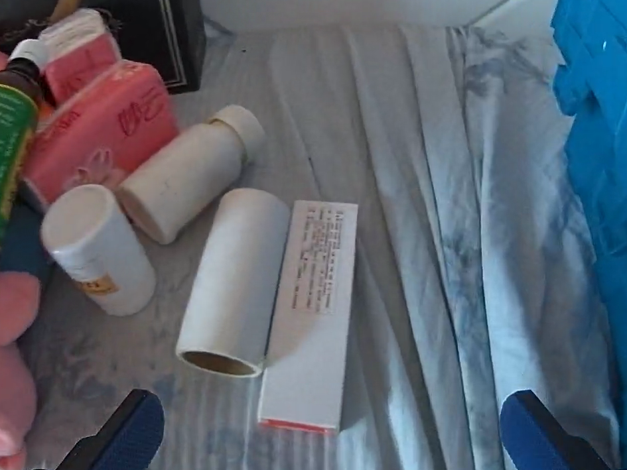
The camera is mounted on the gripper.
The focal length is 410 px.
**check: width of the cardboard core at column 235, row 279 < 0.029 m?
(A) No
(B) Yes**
A

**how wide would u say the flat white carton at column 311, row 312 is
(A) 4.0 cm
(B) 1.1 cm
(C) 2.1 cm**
A

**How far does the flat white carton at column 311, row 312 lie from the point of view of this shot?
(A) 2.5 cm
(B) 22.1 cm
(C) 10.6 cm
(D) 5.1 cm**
B

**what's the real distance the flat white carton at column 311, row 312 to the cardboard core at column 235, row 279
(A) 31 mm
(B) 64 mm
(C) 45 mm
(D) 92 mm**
C

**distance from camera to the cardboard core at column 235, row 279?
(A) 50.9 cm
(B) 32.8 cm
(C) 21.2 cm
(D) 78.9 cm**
C

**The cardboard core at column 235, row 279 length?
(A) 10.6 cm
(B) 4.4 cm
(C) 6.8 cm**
A

